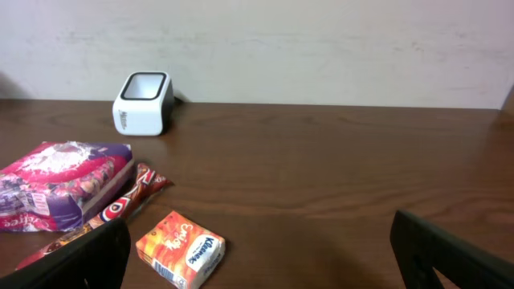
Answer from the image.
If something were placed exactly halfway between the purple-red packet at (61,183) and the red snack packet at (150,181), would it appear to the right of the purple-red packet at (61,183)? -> yes
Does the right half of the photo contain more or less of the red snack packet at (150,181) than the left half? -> less
